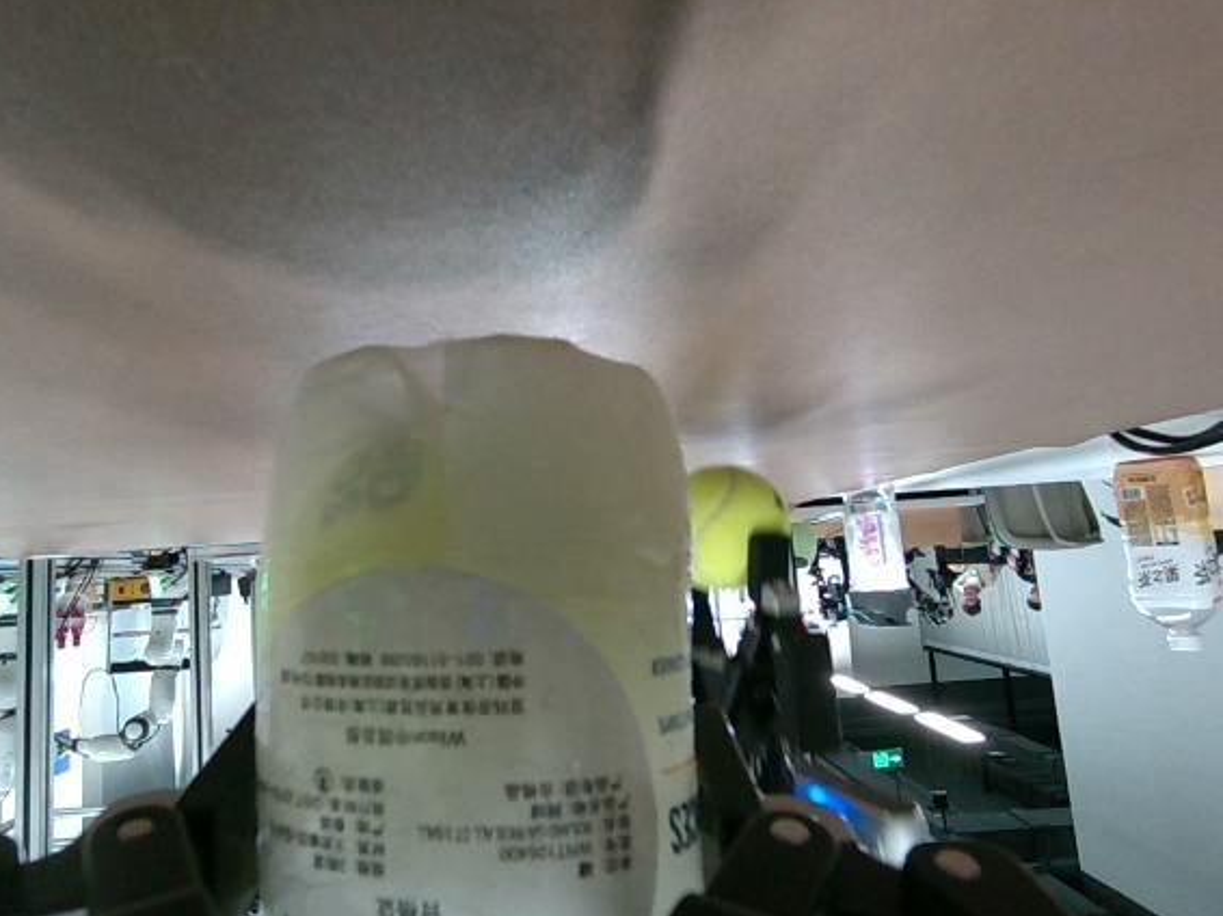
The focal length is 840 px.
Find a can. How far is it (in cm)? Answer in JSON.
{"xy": [476, 675], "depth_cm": 10.9}
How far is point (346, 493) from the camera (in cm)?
11.5
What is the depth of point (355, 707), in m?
0.111
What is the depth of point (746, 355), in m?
0.263
